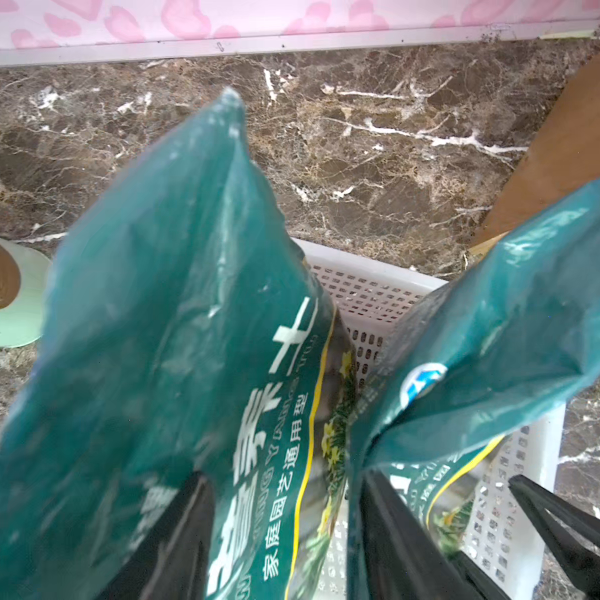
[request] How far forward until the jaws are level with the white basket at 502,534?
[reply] Around 10.8 centimetres.
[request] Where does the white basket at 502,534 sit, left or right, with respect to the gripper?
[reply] Right.
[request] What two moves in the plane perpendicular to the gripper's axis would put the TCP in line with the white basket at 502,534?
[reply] Right: 18.5 centimetres; down: 20.9 centimetres.
